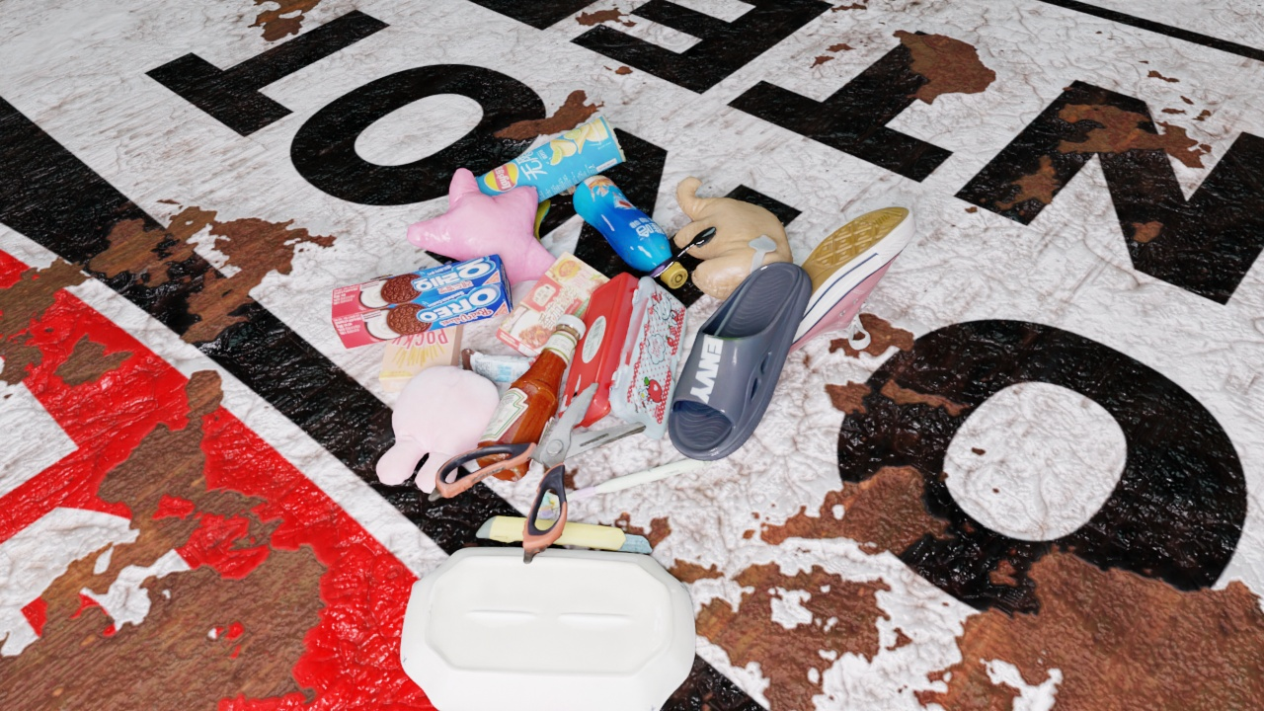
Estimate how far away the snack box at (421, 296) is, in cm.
108.4
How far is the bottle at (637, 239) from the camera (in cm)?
118.7
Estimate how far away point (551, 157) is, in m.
1.210
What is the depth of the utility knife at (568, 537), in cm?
90.3
